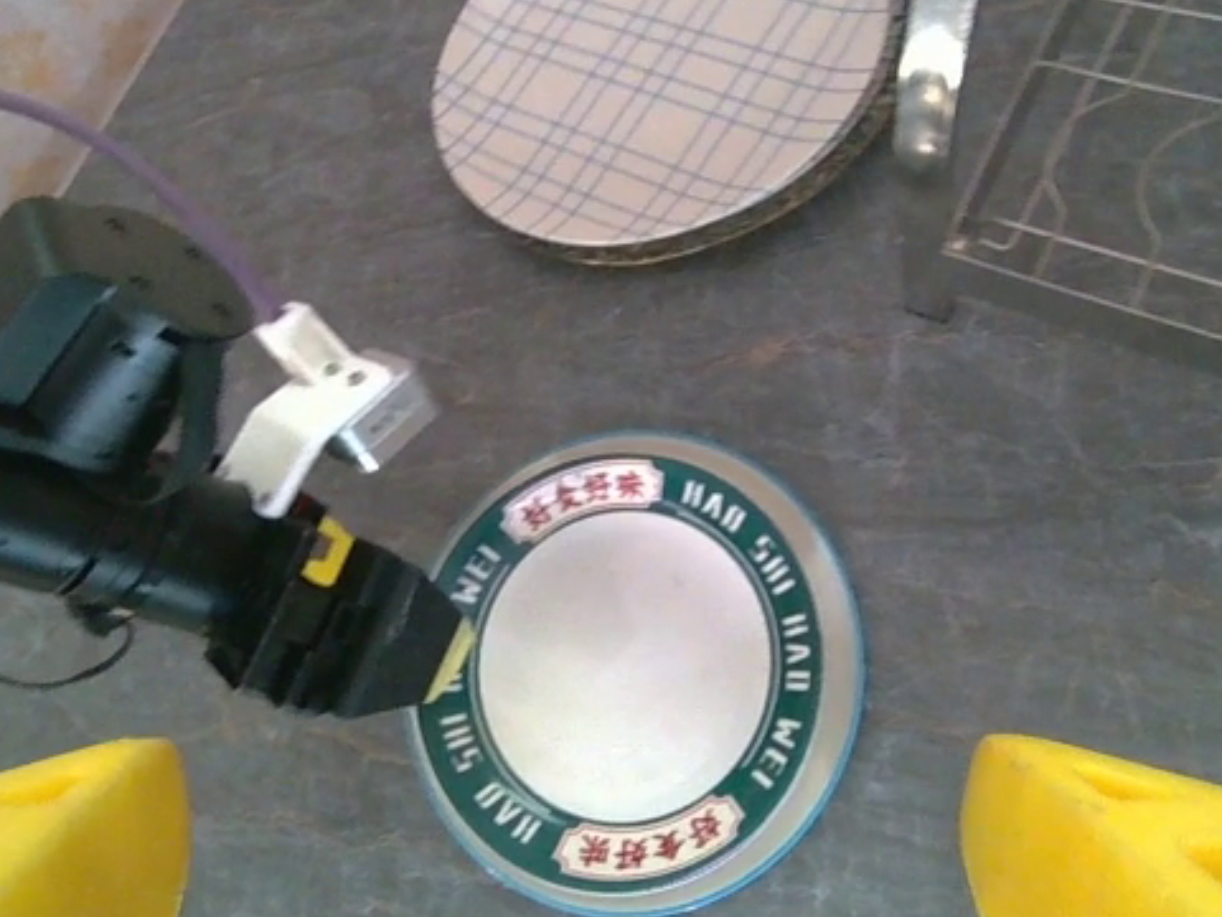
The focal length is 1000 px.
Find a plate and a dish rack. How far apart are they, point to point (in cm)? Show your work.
Plate: at (638, 737), depth ≈ 42.2 cm
Dish rack: at (1167, 196), depth ≈ 40.2 cm
Gap in the image plane ≈ 31.2 cm
Depth gap = 42.2 - 40.2 = 2.0 cm
Total distance = √(gap in the image plane² + depth gap²) = √(31.2² + 2.0²) = 31.3 cm
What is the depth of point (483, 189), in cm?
54.1
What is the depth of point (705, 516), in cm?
44.5
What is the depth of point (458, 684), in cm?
45.0
